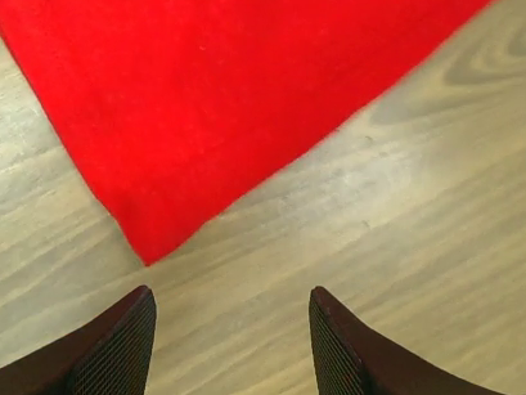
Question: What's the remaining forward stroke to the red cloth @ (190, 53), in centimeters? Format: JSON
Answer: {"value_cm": 9.2}

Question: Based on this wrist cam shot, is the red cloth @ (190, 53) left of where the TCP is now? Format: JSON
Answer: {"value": true}

